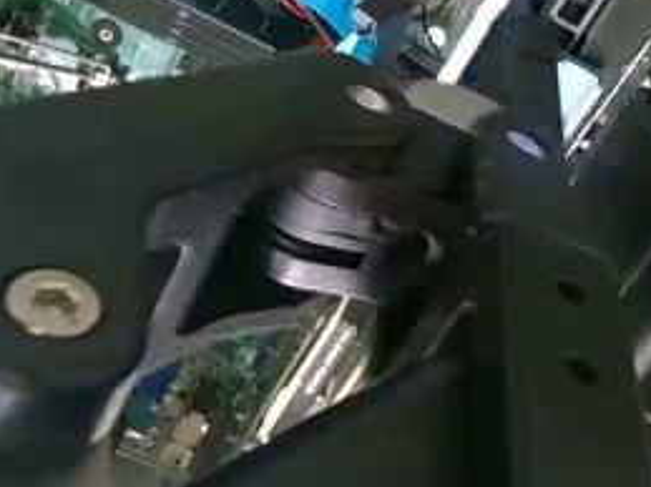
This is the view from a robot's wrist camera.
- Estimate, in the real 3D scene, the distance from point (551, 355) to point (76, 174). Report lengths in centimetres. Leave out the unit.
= 4.1
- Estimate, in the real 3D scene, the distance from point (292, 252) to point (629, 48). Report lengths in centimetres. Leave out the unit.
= 13.0
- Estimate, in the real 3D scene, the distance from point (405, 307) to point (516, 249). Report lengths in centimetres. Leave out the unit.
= 2.0
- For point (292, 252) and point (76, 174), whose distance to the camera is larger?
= point (292, 252)
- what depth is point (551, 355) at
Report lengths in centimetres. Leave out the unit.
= 8.1
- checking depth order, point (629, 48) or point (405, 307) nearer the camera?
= point (405, 307)
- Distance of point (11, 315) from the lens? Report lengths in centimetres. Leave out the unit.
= 7.1
